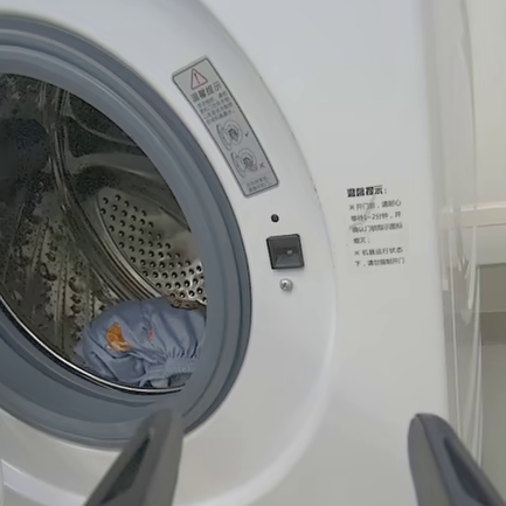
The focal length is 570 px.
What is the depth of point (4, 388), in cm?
49.3
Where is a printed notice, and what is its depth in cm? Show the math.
Location: (374, 208)
Endpoints: (374, 185), (378, 266)
Span in the image = √((378 − 374)² + (266 − 185)²) = 81 px
True span ≈ 4.5 cm
Distance = focal length × true span / span in the image = 570 × 4.5 / 81 = 31.7 cm
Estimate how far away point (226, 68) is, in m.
0.311
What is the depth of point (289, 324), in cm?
37.7
